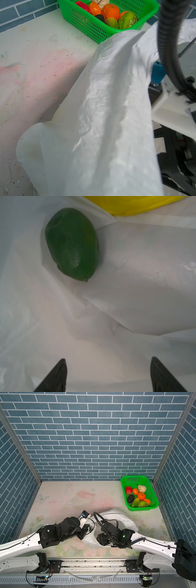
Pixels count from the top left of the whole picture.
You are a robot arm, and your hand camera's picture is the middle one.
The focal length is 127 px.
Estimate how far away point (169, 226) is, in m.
0.155
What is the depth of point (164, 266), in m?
0.156
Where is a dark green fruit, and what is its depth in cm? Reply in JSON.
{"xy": [72, 244], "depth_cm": 14.2}
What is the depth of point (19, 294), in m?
0.248
